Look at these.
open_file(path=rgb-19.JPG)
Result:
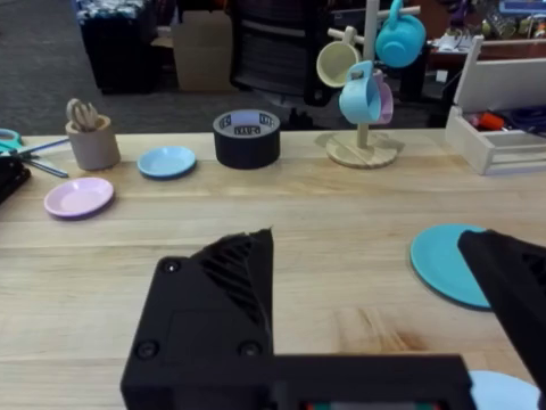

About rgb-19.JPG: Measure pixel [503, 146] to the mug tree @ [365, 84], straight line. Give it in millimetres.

Approx. 218 millimetres

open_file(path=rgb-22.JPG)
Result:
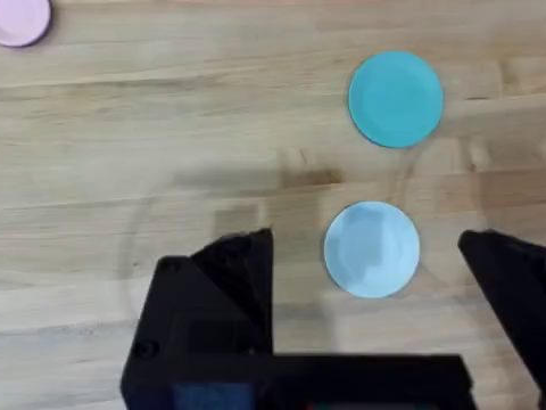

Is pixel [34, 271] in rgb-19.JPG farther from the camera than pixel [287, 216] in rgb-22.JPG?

Nope

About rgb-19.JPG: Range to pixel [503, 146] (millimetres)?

Approx. 559 millimetres

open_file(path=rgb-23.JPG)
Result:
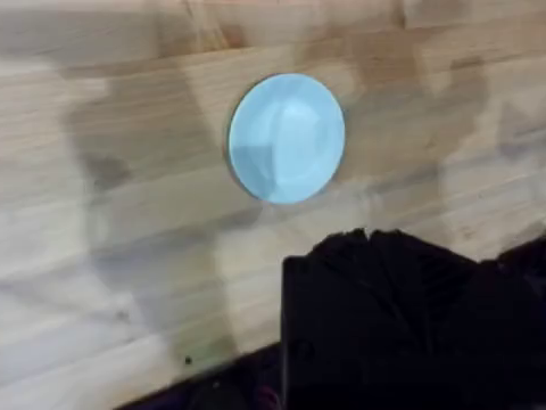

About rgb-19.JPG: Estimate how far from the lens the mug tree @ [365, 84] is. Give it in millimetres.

Approx. 499 millimetres

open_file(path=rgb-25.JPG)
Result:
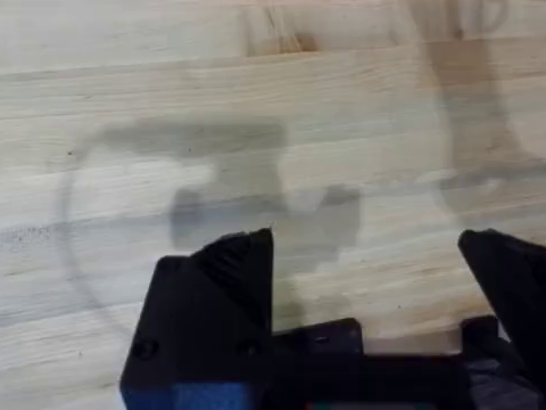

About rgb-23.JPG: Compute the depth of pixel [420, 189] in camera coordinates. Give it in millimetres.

Approx. 463 millimetres

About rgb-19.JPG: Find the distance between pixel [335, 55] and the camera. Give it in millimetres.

Approx. 531 millimetres

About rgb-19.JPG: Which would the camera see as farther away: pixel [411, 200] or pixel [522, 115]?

Pixel [522, 115]

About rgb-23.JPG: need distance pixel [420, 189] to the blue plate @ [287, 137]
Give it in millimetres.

Approx. 181 millimetres

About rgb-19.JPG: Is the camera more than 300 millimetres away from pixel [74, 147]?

Yep

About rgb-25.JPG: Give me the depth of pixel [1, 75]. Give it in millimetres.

Approx. 372 millimetres

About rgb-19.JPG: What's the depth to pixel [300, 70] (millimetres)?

Approx. 1514 millimetres

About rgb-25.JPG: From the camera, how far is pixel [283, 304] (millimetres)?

Approx. 448 millimetres

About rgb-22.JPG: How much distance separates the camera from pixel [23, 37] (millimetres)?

Approx. 470 millimetres

